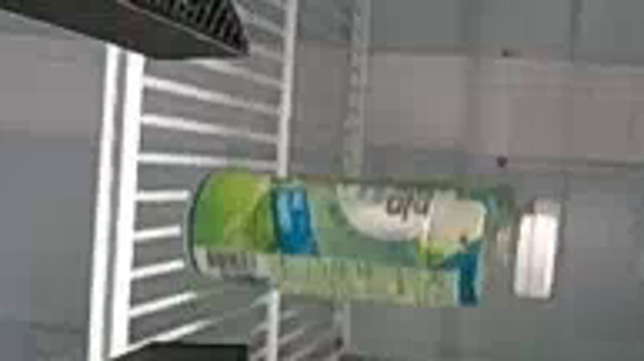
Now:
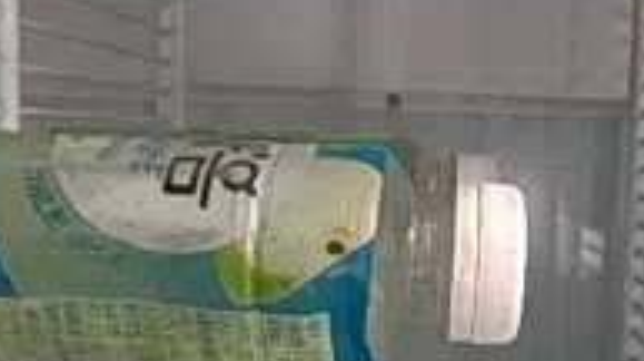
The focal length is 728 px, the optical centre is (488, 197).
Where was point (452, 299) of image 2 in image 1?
[516, 269]
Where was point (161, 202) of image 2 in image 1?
[385, 217]
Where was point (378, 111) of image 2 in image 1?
[491, 168]
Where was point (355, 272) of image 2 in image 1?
[471, 253]
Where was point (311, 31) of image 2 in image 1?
[448, 112]
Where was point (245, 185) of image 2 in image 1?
[423, 211]
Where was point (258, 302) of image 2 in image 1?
[427, 265]
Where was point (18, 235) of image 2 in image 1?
[324, 229]
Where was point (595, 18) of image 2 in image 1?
out of view
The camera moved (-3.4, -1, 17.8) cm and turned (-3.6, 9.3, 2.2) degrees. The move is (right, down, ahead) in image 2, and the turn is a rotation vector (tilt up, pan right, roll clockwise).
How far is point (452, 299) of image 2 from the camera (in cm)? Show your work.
Same point in image 1: (516, 269)
Lens distortion: small
Without the rotation = (516, 269) rotated by (3.6, -9.3, -2.2) degrees = (399, 224)
Disparity in y = 224 − 299 = -75 px
Pixels from centre = 224 − 197 = 27 px
Depth = (focal length × move down − pixels from centre × move ahead) ÷ disparity = (728 × (-1) − 27 × 17.8) ÷ (-75) = (-728 − 480.6) ÷ (-75) = -1208.6 ÷ (-75) = 16.1 cm
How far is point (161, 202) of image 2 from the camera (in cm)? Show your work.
Same point in image 1: (385, 217)
Lens distortion: small
Without the rotation = (385, 217) rotated by (3.6, -9.3, -2.2) degrees = (260, 177)
Disparity in x = 260 − 161 = 99 px
Pixels from centre = 260 − 488 = -228 px
Depth = (focal length × move right − pixels from centre × move ahead) ÷ disparity = (728 × (-3.4) − (-228) × 17.8) ÷ 99 = (-2475.2 − (-4058.4)) ÷ 99 = 1583.2 ÷ 99 = 16.0 cm
